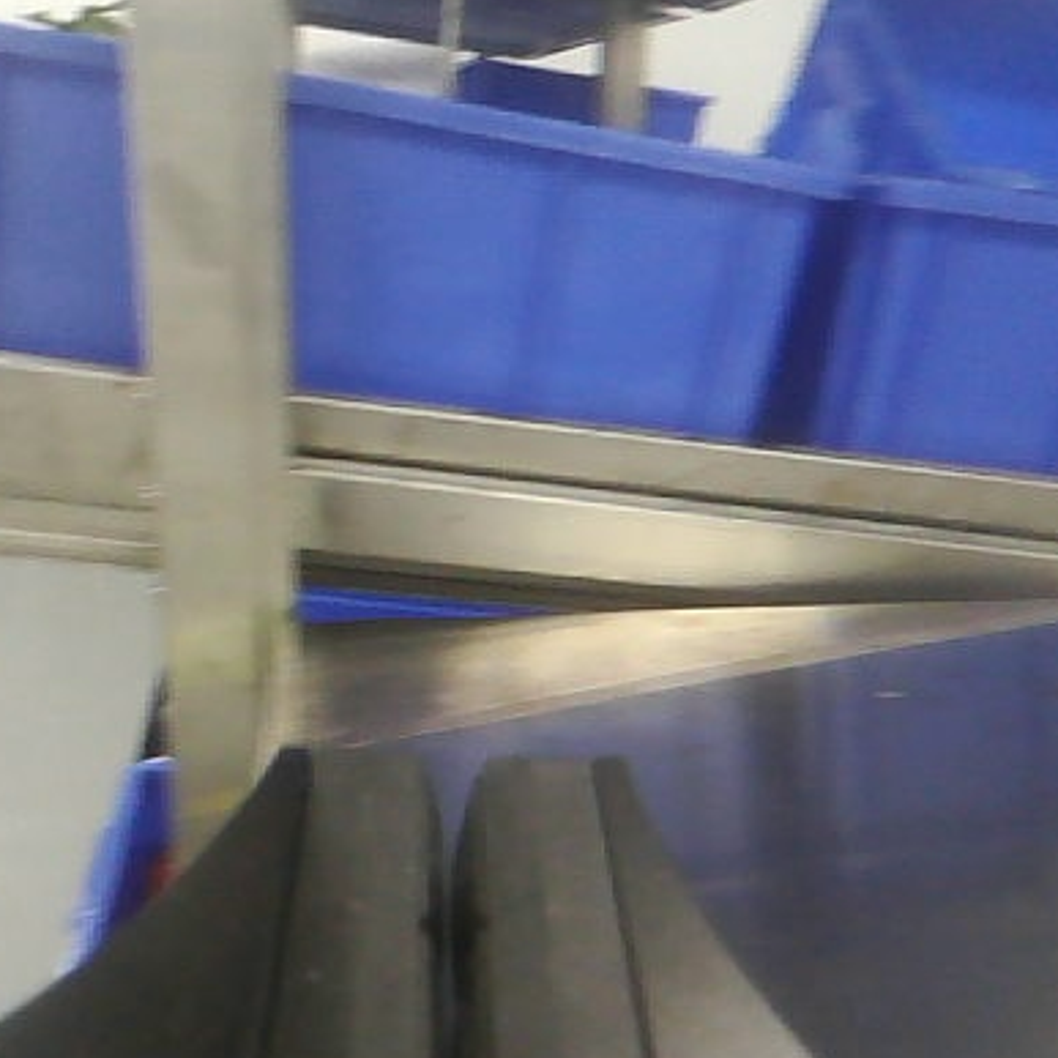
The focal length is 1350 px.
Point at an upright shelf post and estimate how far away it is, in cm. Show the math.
Position in the image: (211, 345)
Edge pixels: (152, 400), (289, 398)
Apparent size = √((289 − 152)² + (400 − 398)²) = 137 px
Physical size ≈ 6.2 cm
Depth = focal length × physical size ÷ apparent size = 1350 × 6.2 ÷ 137 = 61.1 cm
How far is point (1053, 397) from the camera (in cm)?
74.2
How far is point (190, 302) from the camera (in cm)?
60.2
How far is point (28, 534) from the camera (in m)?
0.69
